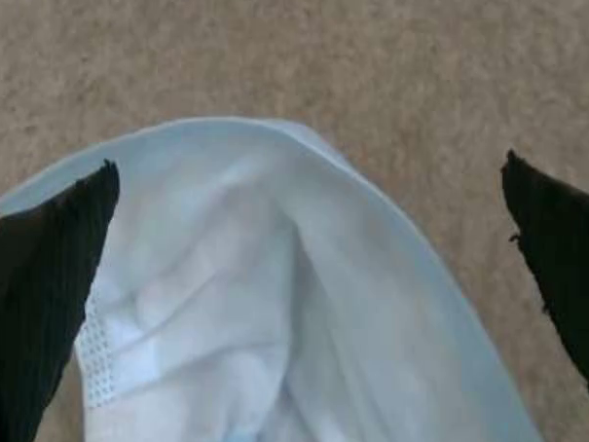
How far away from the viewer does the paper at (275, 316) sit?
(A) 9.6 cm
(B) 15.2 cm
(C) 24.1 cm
B
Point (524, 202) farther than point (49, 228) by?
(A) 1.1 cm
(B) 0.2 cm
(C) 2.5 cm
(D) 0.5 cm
C
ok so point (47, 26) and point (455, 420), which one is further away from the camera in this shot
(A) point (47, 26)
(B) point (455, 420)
A
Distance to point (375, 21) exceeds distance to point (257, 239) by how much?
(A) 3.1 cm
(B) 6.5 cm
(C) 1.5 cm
A
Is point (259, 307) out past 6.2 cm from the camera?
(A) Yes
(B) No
A
